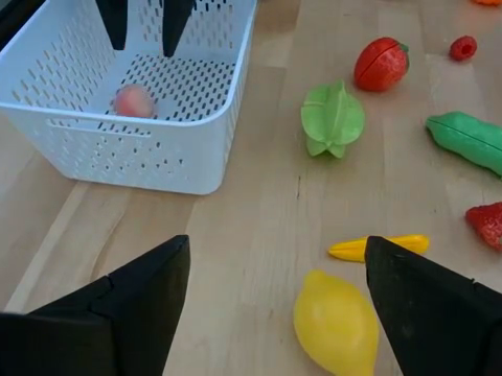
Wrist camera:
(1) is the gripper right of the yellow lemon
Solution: No.
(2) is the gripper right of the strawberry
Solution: No.
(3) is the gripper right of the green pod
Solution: No.
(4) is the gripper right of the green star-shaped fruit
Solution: No.
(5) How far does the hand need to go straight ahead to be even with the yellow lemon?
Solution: 41 millimetres.
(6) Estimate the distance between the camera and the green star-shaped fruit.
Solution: 248 millimetres.
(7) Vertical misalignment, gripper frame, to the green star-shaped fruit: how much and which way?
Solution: Up: 20 millimetres.
